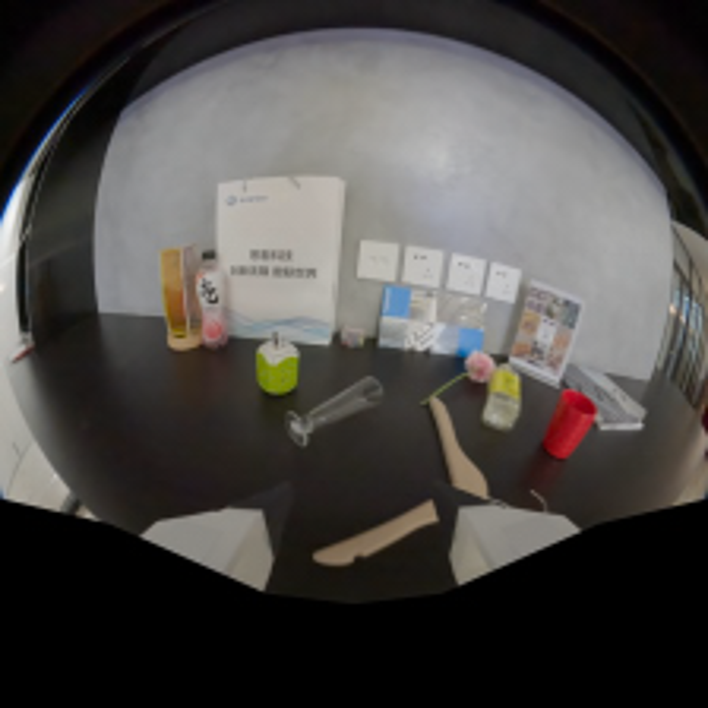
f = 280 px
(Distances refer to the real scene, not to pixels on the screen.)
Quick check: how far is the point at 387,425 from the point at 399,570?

21.5 cm.

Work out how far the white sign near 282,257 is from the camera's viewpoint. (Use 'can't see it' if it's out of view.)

51.5 cm.

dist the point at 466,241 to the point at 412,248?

12.6 cm.

